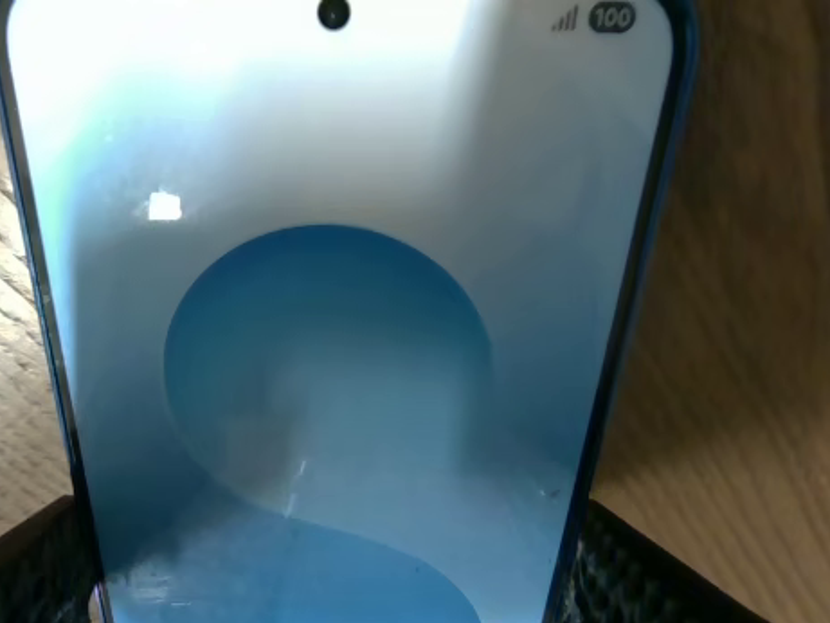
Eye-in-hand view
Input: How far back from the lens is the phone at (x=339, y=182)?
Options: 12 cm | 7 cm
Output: 7 cm
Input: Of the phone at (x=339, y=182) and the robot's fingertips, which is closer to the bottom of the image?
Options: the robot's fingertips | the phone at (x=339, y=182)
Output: the robot's fingertips
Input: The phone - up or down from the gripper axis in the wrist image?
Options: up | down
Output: up
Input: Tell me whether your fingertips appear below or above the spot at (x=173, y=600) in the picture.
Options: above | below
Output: above
